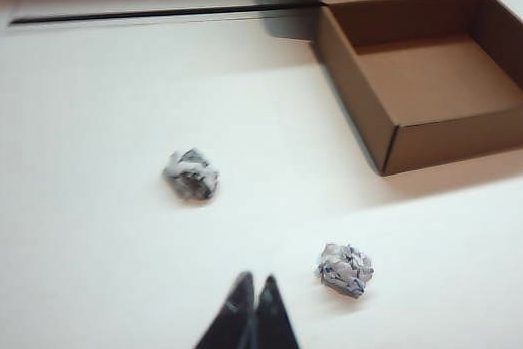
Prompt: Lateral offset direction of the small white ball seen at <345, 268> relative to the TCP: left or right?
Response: right

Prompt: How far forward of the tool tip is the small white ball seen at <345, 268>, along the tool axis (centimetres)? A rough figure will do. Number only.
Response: 15

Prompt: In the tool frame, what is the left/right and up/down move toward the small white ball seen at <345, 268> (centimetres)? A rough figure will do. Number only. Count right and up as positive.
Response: 4, -16

